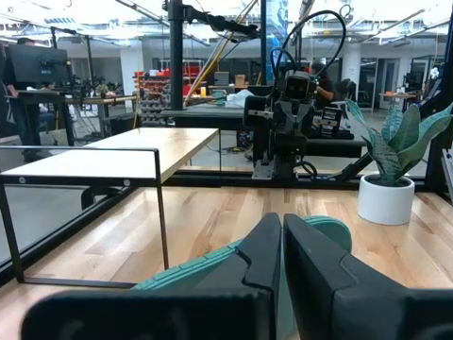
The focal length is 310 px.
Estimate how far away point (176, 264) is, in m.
0.365
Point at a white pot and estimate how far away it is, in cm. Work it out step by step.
Pixel: (384, 201)
Opposite edges: (359, 197), (411, 202)
Span in pixels = √((411 − 359)² + (202 − 197)²) = 52 px
Physical span ≈ 7.6 cm
Depth = focal length × physical span ÷ span in pixels = 310 × 7.6 ÷ 52 = 45.3 cm
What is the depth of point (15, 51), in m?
3.298
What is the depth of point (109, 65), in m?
3.941
